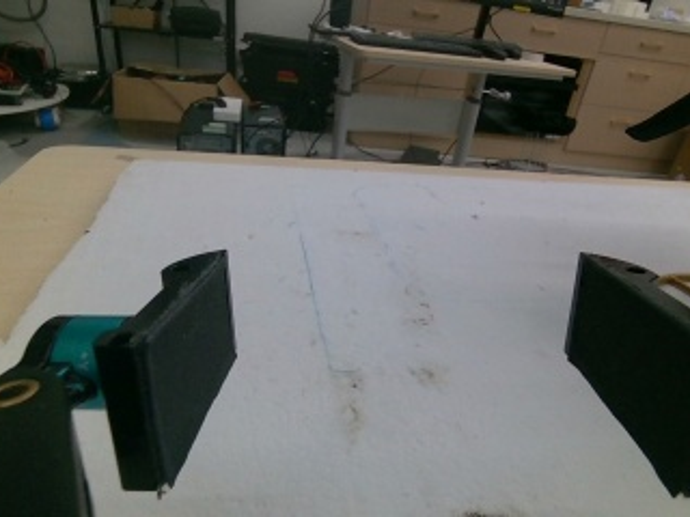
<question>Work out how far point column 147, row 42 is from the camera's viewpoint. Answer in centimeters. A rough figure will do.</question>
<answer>About 291 cm</answer>
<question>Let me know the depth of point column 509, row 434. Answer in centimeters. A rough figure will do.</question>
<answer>About 19 cm</answer>
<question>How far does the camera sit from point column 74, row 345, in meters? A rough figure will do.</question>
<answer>About 0.07 m</answer>
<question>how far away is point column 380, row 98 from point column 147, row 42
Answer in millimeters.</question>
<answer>About 1831 mm</answer>
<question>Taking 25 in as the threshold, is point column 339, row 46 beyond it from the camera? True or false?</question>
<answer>True</answer>
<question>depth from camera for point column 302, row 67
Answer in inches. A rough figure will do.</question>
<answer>About 104 in</answer>
